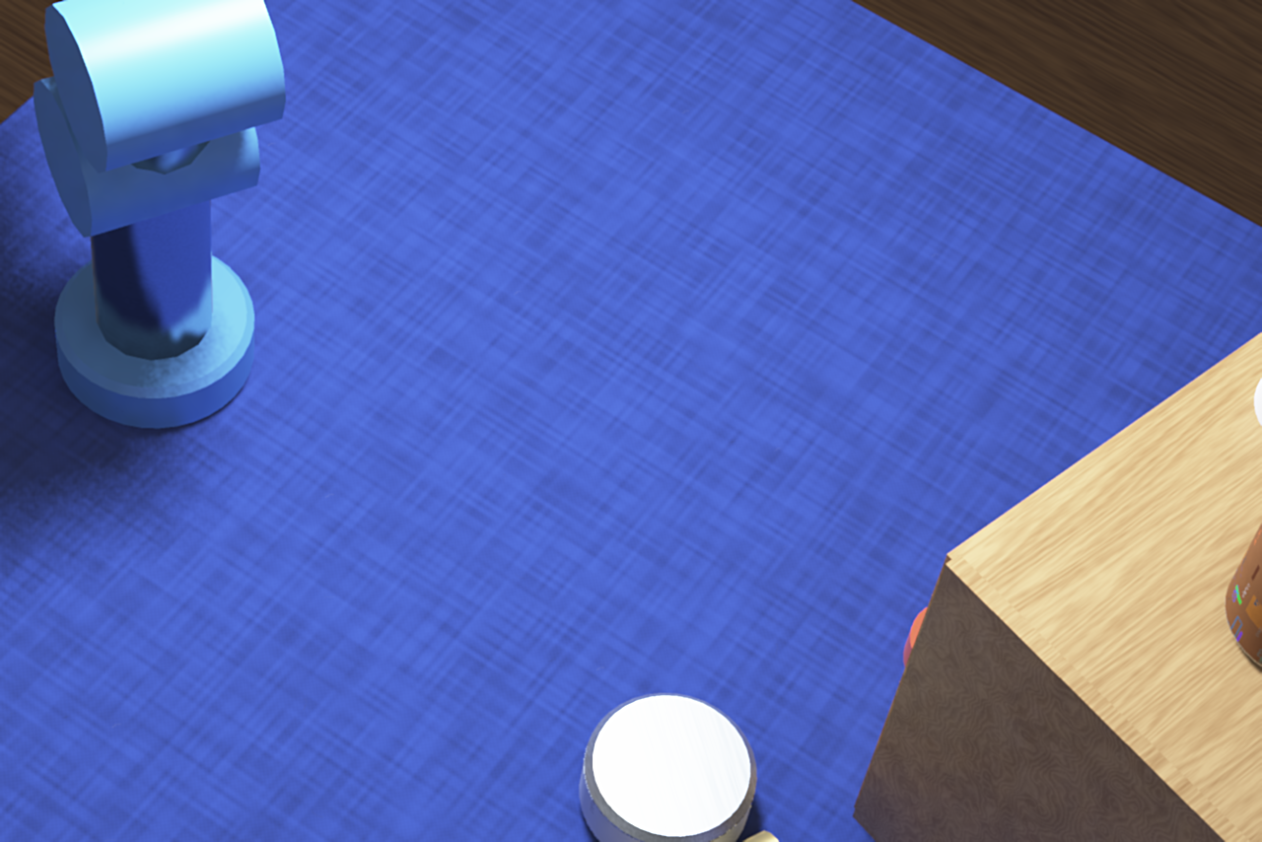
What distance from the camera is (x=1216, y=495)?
1259 millimetres

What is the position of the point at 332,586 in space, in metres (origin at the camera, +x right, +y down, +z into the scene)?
(-0.154, 0.085, 1.456)

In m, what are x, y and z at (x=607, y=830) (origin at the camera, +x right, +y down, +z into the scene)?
(-0.011, 0.198, 1.368)

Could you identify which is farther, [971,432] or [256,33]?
[971,432]

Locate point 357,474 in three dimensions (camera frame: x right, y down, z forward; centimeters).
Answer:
(-14.5, 2.8, 149.7)

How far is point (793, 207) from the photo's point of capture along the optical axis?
163.8 cm

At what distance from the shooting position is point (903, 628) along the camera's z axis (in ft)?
4.852

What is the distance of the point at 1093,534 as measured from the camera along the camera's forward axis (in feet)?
4.066

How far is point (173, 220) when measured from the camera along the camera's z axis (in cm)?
139.5

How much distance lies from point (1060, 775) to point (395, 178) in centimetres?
58.1

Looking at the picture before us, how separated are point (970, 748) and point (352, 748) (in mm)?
316

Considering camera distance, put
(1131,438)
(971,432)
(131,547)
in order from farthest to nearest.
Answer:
(971,432), (131,547), (1131,438)

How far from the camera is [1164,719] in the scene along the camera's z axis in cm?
118.8

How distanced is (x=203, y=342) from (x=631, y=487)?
0.240 m

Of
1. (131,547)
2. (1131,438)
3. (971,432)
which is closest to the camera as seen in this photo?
(1131,438)

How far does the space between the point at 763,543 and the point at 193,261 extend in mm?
333

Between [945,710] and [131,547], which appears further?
[131,547]

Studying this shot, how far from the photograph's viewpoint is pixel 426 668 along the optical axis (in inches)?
56.43

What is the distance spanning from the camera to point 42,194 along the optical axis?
5.195 ft

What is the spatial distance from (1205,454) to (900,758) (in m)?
0.207

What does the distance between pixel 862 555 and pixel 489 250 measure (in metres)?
0.279

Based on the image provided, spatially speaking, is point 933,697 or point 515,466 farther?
point 515,466

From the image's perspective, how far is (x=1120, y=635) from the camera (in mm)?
1210
